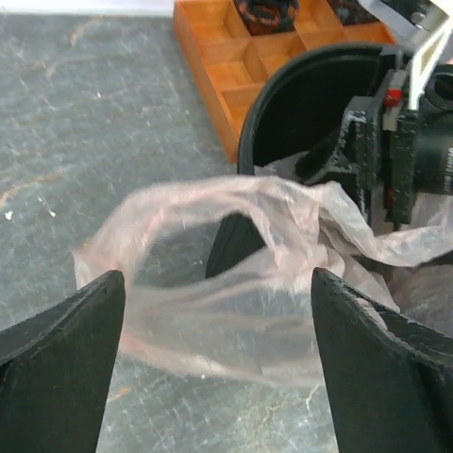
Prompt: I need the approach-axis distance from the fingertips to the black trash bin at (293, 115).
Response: 7.8 in.

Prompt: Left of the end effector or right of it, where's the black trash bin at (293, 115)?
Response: Right.

